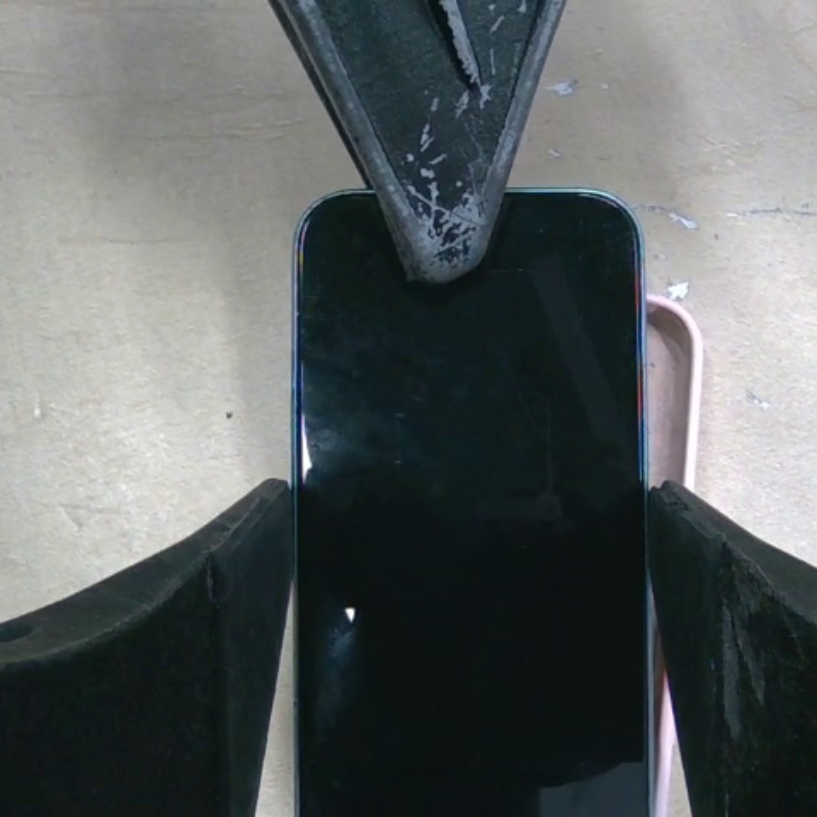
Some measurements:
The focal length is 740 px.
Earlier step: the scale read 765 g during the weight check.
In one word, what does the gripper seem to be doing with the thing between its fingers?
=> Grasping
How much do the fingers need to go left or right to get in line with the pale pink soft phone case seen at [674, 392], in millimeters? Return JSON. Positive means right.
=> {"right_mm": 52}
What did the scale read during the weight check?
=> 765 g
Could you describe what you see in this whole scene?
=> A smartphone with a dark, glossy screen sits between black gripper fingers, one at the top and one on each side. Part of a pale pink case shows beneath it on the right. The surface below is beige with a few scuffs and light marks.
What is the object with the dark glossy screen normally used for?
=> It is used for making calls, sending messages and running apps.
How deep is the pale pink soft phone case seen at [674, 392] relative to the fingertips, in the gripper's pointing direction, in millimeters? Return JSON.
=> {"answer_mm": 45}
